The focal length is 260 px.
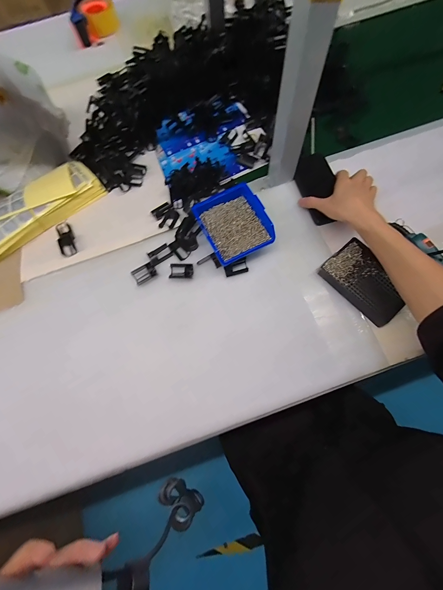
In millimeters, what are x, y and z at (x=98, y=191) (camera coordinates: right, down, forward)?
(-273, -230, 585)

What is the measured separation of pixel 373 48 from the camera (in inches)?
34.19

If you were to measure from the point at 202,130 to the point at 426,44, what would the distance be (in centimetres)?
70.5

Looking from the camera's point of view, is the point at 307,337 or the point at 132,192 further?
the point at 132,192

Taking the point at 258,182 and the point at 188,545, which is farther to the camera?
the point at 188,545

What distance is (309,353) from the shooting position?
0.441 meters

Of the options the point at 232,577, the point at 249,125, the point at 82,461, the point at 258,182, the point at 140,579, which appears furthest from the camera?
the point at 232,577

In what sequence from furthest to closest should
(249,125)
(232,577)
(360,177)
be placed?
1. (232,577)
2. (249,125)
3. (360,177)

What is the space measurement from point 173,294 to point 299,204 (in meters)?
0.305

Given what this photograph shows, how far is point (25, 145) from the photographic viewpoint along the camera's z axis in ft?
1.744

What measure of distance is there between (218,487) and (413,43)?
5.405 ft

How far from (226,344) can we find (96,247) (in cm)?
32.6

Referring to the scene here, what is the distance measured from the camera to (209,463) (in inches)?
43.13

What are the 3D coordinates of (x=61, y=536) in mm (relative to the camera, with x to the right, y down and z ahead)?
(-473, 717, 782)

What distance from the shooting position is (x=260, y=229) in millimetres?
477

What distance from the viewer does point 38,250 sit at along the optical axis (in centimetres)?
53.7

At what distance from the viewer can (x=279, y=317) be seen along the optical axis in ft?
1.523

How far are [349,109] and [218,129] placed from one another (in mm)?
332

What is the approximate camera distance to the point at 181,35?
65.1cm

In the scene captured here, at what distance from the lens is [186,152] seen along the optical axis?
628 millimetres

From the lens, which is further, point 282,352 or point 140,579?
point 282,352

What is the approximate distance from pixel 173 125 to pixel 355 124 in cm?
44.0

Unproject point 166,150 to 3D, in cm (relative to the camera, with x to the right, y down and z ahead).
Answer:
(-13.0, -34.5, 63.1)
